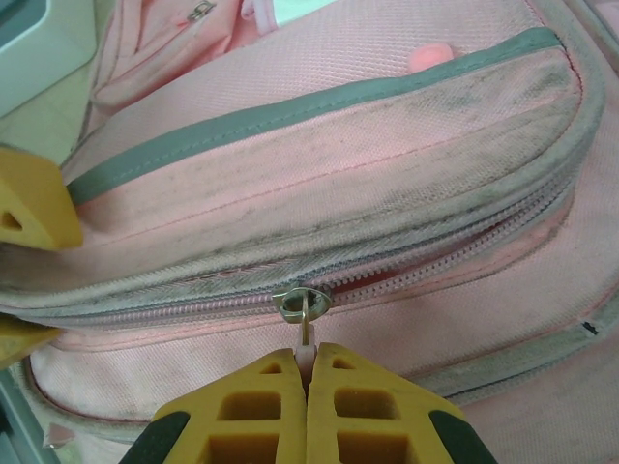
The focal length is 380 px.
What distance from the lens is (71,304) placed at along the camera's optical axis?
0.389ft

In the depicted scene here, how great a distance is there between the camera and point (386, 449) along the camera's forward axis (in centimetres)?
6.0

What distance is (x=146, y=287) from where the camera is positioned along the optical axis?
4.49 inches

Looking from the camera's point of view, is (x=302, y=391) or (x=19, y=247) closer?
(x=302, y=391)

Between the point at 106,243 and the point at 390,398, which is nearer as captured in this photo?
the point at 390,398

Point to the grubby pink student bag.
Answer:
[387, 145]

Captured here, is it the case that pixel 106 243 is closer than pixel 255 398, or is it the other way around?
pixel 255 398

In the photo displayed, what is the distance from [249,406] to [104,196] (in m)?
0.107

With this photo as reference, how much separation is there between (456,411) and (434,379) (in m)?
0.050

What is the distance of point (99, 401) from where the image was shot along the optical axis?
0.424 ft

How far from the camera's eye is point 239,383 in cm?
7.3

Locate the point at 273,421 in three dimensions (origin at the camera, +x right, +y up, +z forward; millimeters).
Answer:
(-5, -31, 61)

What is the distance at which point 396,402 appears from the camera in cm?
6.6

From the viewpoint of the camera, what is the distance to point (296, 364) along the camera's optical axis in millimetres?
82

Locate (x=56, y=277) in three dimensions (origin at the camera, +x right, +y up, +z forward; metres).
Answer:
(-0.087, -0.017, 0.131)

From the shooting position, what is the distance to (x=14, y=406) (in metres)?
0.336

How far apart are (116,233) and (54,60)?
417 millimetres

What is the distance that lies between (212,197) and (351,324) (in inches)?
2.42
